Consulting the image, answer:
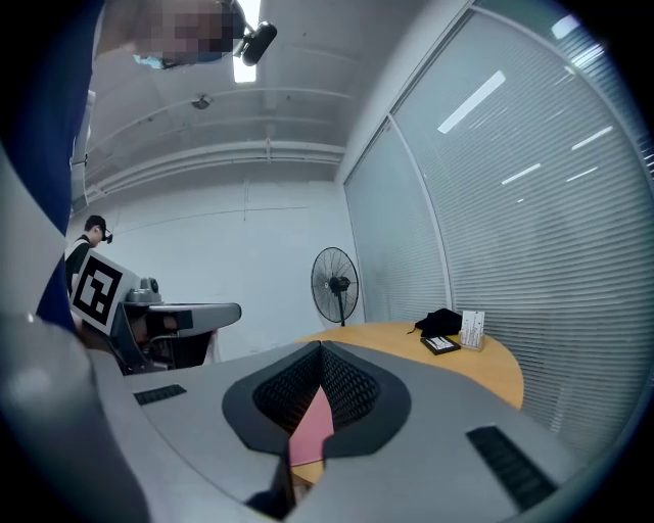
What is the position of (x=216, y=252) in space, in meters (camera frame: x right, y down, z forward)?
(-1.289, -0.142, 1.606)

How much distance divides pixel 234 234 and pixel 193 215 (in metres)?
0.668

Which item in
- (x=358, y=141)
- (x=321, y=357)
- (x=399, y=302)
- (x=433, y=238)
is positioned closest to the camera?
(x=321, y=357)

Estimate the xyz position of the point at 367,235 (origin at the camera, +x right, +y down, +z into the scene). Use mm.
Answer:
(428, -302, 1548)

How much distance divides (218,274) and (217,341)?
2.540 ft

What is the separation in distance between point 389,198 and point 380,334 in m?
1.026

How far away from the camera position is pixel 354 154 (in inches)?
61.14

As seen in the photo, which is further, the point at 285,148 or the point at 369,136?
the point at 285,148

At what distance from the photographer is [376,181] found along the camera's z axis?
128.9cm

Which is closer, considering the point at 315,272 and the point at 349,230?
the point at 315,272

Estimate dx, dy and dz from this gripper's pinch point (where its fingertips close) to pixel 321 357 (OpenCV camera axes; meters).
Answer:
(0.004, 0.010, -0.009)

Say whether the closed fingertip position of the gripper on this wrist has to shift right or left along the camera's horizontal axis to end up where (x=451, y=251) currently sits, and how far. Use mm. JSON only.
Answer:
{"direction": "right", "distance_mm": 707}

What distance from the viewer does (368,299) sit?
63.73 inches

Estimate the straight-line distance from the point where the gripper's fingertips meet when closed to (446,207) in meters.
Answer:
0.995

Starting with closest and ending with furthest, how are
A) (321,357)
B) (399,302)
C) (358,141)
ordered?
(321,357)
(399,302)
(358,141)

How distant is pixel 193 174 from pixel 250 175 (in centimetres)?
90.4

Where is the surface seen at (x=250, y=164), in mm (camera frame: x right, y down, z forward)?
(-1089, -1457, 1904)

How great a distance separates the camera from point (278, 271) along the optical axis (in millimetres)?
1753

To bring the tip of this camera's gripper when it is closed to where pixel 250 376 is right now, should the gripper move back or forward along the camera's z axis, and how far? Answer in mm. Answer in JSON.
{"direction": "back", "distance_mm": 49}

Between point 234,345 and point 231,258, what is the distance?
3.273 feet

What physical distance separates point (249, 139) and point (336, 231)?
6.216ft

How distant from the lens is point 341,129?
170.5 centimetres

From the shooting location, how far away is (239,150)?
144.7 centimetres

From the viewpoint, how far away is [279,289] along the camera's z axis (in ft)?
5.650

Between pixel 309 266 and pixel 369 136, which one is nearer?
pixel 369 136

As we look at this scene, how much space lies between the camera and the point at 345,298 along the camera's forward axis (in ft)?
5.015

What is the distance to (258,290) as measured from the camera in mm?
1662
